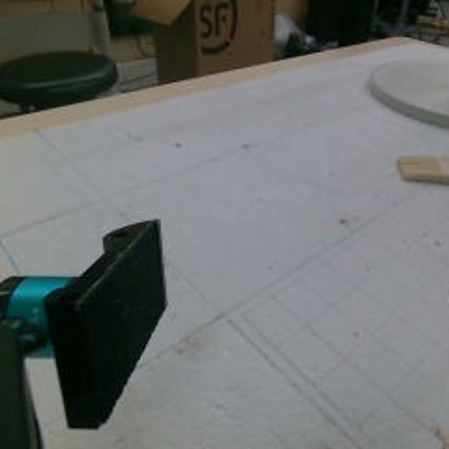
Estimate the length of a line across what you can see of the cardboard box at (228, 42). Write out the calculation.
Actual size: about 54.1 cm
Endpoints: (156, 42), (272, 42)
Apparent size = 272 - 156 = 116 px
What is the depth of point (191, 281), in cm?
21.3
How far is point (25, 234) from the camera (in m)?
0.233
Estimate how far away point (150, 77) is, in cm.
231.4
